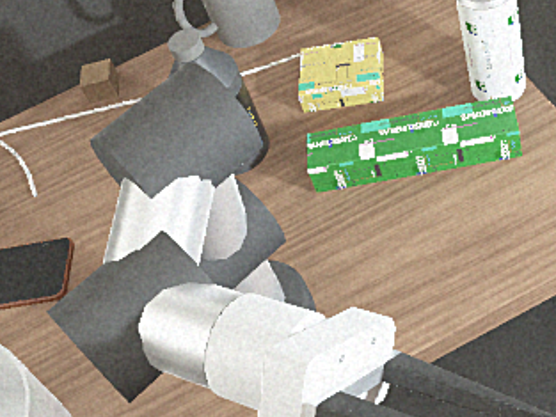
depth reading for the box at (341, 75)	37.1 inches
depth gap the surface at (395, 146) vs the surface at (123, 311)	12.8 inches
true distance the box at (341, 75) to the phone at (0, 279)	15.5 inches
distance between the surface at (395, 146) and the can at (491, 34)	5.2 inches
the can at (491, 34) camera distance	32.1 inches
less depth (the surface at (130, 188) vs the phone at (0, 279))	the surface at (130, 188)
